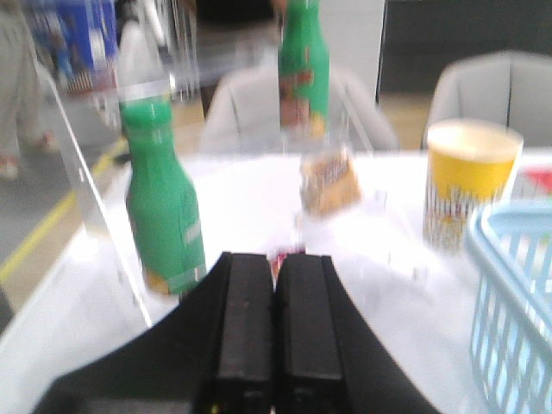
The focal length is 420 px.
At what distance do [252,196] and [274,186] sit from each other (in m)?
0.056

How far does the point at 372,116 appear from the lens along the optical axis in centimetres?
102.3

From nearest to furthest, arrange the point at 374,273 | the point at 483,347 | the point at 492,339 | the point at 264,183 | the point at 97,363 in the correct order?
the point at 97,363
the point at 492,339
the point at 483,347
the point at 374,273
the point at 264,183

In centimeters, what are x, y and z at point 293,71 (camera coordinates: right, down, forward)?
(2.1, -14.1, 51.3)

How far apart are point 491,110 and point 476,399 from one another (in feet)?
2.804

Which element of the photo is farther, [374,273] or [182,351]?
[374,273]

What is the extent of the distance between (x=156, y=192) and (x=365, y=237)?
41.1cm

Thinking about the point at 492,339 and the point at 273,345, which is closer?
the point at 273,345

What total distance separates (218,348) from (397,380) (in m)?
0.031

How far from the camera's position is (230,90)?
106.7 cm

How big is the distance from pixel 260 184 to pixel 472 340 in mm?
481

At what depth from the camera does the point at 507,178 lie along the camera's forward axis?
0.567 m

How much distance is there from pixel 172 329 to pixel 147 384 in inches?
0.63

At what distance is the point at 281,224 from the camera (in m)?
0.710

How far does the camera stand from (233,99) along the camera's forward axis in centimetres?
105.5

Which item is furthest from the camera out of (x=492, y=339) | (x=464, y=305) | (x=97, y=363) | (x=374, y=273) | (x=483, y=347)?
(x=374, y=273)

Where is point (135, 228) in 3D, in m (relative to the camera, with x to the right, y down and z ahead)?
(-0.129, 0.038, 0.389)

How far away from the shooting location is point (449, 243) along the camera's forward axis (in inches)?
24.96

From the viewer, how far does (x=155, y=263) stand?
404mm

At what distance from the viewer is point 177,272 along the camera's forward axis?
410mm

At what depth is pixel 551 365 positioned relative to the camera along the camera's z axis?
26.8cm

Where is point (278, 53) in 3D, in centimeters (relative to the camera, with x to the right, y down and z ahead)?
(0.2, -16.8, 53.2)

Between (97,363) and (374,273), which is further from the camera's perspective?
(374,273)
